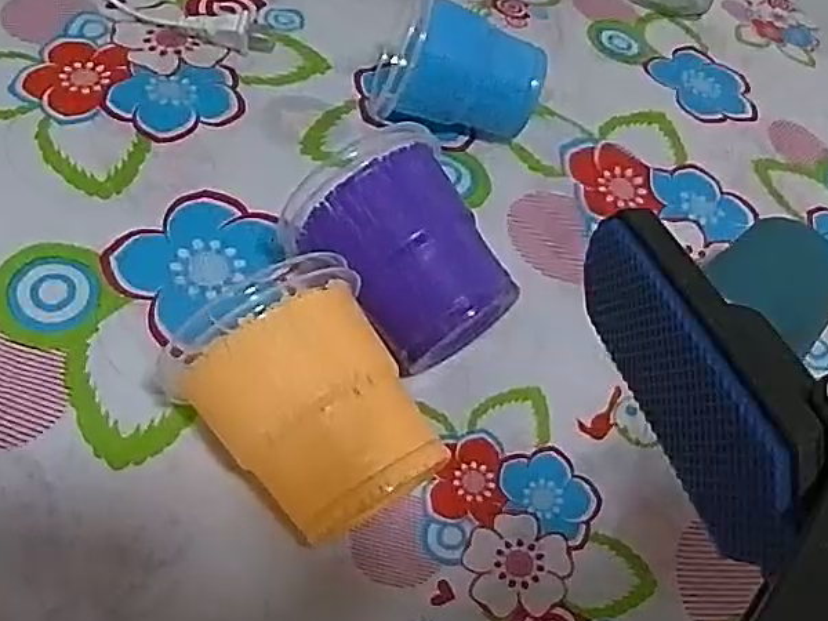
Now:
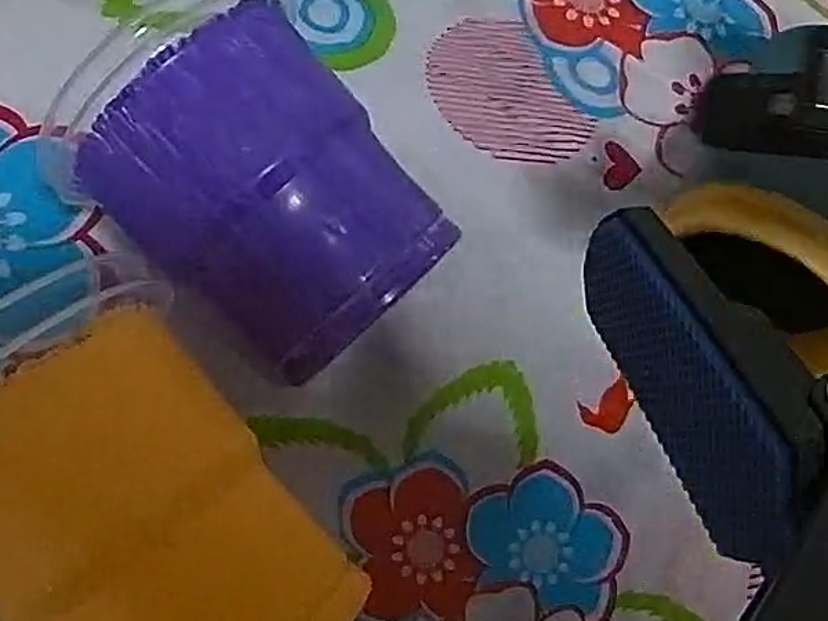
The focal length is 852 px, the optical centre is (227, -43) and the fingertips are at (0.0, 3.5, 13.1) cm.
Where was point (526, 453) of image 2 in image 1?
[541, 440]
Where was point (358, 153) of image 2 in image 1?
[470, 236]
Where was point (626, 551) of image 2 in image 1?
[599, 508]
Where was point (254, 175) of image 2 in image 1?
[411, 235]
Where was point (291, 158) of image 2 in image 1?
[433, 229]
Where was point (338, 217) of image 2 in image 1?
[453, 270]
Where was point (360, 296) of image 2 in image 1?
[460, 310]
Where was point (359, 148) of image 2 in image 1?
[471, 233]
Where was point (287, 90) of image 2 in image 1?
[435, 194]
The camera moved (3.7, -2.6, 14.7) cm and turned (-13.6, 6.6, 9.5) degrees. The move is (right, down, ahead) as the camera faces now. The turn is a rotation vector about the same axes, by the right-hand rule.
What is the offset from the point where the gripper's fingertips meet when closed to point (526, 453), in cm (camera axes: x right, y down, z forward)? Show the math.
Same point in image 1: (541, 440)
Lens distortion: significant, but it mostly cancels in the depth
Without the rotation = (541, 440) rotated by (13.6, -6.6, -9.5) degrees = (461, 147)
Parallax in y = 147 - 453 = -306 px
Pixels from centre = 147 - (-43) = 190 px
Depth = (focal length * move down - pixels from centre * move ahead) / parallax = (852 * (-2.6) - 190 * 14.7) / (-306) = (-2215.2 - 2793) / (-306) = -5008.2 / (-306) = 16.4 cm
Right of the camera ≈ 6.9 cm
Down from the camera ≈ 11.5 cm
From the fingertips = (right, down, depth) - fingertips = (6.9, 11.5, 16.4) - (0.0, 3.5, 13.1) = (6.9, 8.0, 3.3) cm
Is that point where the fingertips would close? no
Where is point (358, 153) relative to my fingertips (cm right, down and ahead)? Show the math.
Same point in image 1: (470, 236)
Lens distortion: too large to triangulate
Estimated depth ≈ 17.8 cm
Right of the camera = (x - centre x) * depth / focal length = (358 - 227) * 17.8 / 852 = 2.7 cm
Down from the camera = (y - centre y) * depth / focal length = (153 - (-43)) * 17.8 / 852 = 4.1 cm
From the fingertips = (right, down, depth) - fingertips = (2.7, 4.1, 17.8) - (0.0, 3.5, 13.1) = (2.7, 0.6, 4.7) cm
Is that point where the fingertips would close? no
